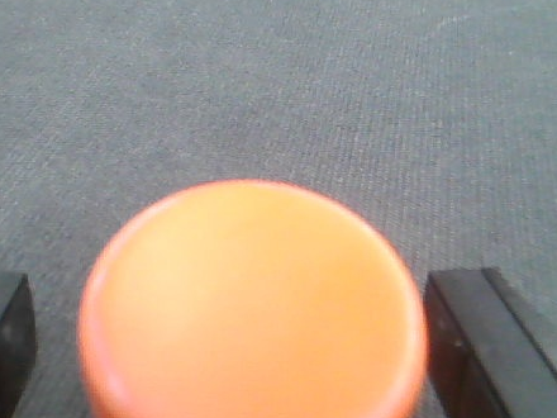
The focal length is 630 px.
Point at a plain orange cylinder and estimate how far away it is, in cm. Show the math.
Pixel: (253, 329)
Edge pixels: (79, 321), (423, 321)
Span in pixels = 423 - 79 = 344 px
Physical span ≈ 4.3 cm
Distance = focal length · physical span / span in pixels = 630 · 4.3 / 344 = 7.9 cm
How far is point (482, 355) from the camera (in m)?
0.080
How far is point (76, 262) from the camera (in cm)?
16.1
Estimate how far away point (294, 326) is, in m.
0.077
